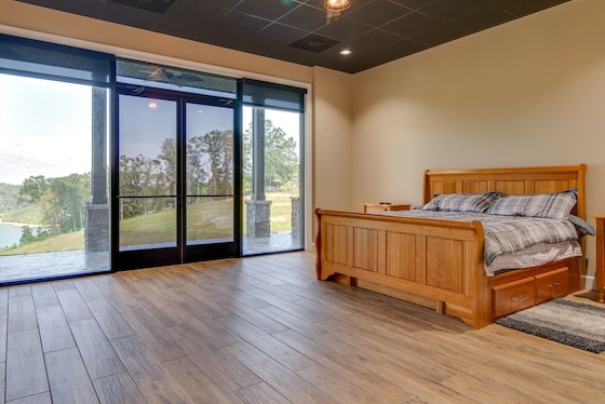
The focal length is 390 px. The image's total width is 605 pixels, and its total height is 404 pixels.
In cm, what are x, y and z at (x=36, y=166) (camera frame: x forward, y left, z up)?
(441, 305, 40)

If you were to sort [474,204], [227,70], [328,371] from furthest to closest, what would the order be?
1. [227,70]
2. [474,204]
3. [328,371]

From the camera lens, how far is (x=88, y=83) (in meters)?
4.62

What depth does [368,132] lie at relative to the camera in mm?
6579

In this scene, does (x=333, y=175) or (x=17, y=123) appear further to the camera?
(x=333, y=175)

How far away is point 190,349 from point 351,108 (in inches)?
208

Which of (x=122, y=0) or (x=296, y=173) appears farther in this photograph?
(x=296, y=173)

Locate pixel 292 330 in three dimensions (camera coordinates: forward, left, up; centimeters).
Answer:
(296, 8, -97)

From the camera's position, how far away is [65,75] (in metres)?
4.45

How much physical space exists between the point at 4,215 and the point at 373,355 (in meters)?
4.19

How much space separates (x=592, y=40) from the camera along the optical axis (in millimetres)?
3980

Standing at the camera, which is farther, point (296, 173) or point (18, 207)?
point (296, 173)

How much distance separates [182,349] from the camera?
261 centimetres

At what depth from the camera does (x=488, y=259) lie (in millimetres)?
2972

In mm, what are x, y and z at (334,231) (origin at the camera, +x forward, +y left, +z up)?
(4311, -354, -327)

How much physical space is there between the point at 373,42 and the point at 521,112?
210 centimetres

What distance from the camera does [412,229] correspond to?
3442 millimetres

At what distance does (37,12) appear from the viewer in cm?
420

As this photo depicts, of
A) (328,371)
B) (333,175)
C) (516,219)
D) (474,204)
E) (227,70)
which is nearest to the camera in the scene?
(328,371)

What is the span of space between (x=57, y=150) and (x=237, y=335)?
10.9ft

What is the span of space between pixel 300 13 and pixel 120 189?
307 centimetres

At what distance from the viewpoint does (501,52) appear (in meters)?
4.72

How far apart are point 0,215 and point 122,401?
11.0 feet
